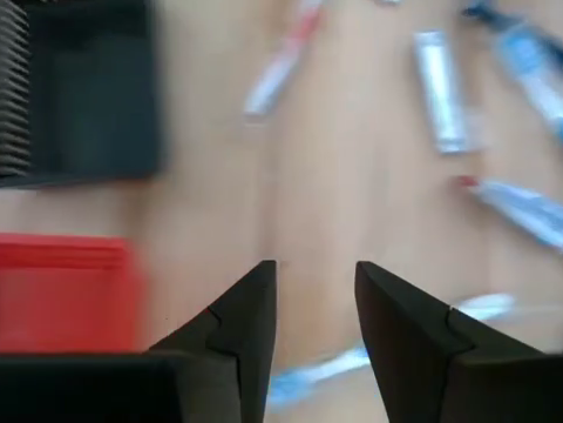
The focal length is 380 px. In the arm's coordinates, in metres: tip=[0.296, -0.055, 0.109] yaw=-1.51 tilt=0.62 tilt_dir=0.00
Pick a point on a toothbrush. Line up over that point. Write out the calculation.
Toothbrush: pixel (309, 370)
Where the gripper would land: (293, 301)
Offset right in the image ≈ 0.009 m
Offset up in the image ≈ -0.038 m
Image right, in the arm's axes = (cos(yaw), sin(yaw)) = (cos(-1.51), sin(-1.51)) = (0.061, -0.998)
Image up, in the arm's axes = (-sin(yaw), cos(yaw)) = (0.998, 0.061)
Move = offset right × image right + offset up × image up = 0.009 × (0.061, -0.998) + (-0.038) × (0.998, 0.061) = (-0.037, -0.011) m
New position = tip + move = (0.296, -0.055) + (-0.037, -0.011) = (0.259, -0.066) m
Distance to move = √((-0.037)² + (-0.011)²) = 0.039 m
Lined up to begin with (within 0.02 m)? 0.039 ≥ 0.02, so no
